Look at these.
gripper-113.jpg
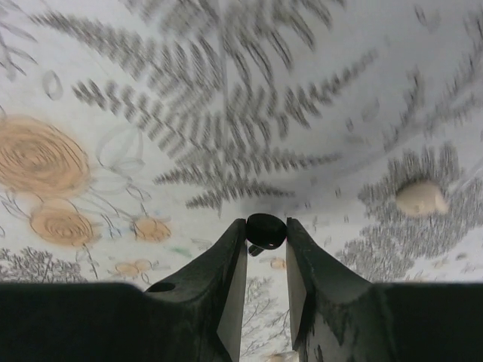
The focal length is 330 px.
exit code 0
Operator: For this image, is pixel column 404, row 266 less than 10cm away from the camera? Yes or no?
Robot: No
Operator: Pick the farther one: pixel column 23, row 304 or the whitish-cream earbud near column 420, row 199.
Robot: The whitish-cream earbud near column 420, row 199
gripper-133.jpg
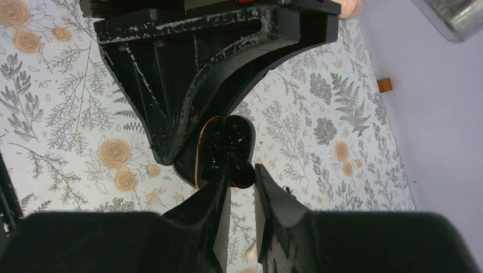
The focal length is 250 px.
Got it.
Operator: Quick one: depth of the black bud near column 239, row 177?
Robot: 14.3cm
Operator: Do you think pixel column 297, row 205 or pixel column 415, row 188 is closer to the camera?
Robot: Pixel column 297, row 205
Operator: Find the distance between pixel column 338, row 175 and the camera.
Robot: 51.2cm
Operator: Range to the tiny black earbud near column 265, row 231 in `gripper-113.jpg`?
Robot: 14.5cm
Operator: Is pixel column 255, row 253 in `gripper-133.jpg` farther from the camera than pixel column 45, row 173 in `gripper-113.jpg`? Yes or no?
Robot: Yes
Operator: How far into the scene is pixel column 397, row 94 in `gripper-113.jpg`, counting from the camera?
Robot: 11.4cm
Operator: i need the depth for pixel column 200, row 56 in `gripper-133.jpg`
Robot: 9.7cm
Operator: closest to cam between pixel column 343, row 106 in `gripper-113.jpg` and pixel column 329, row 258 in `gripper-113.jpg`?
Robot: Pixel column 329, row 258 in `gripper-113.jpg`
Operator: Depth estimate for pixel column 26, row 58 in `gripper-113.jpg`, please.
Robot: 10.3cm
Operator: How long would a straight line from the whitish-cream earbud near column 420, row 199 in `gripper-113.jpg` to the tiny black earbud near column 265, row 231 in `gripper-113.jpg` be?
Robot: 7.2cm
